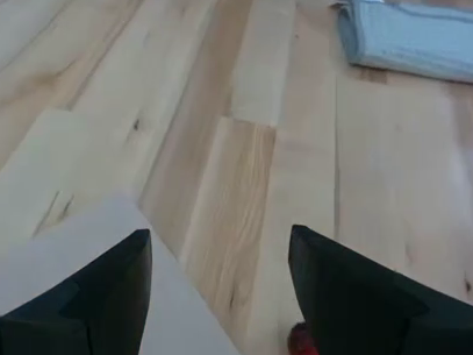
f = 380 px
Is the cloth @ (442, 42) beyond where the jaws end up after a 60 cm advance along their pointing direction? Nope.
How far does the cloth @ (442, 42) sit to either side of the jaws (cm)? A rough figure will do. right 22
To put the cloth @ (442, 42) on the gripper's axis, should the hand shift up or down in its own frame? up
